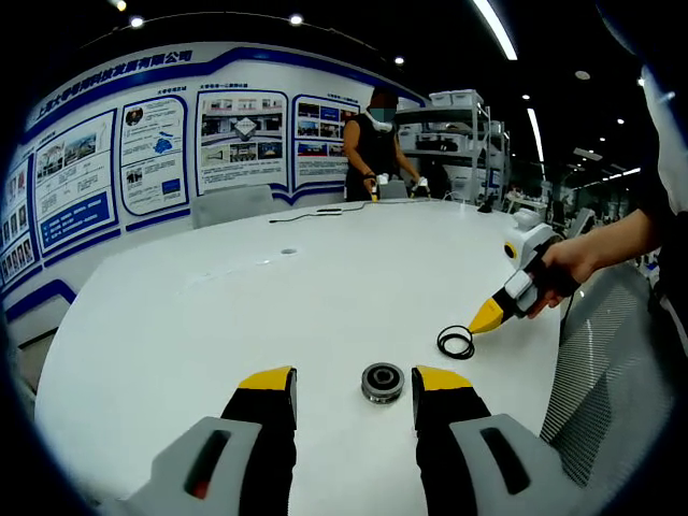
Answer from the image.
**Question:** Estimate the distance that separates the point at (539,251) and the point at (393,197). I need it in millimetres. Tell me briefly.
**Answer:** 1506 mm

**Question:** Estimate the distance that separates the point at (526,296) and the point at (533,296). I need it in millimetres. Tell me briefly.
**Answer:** 11 mm

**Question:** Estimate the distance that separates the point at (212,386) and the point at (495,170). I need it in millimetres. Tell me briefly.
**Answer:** 3796 mm

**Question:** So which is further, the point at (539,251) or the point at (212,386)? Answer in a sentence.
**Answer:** The point at (539,251) is further.

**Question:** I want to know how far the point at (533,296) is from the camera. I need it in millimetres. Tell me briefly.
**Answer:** Roughly 205 mm from the viewpoint.

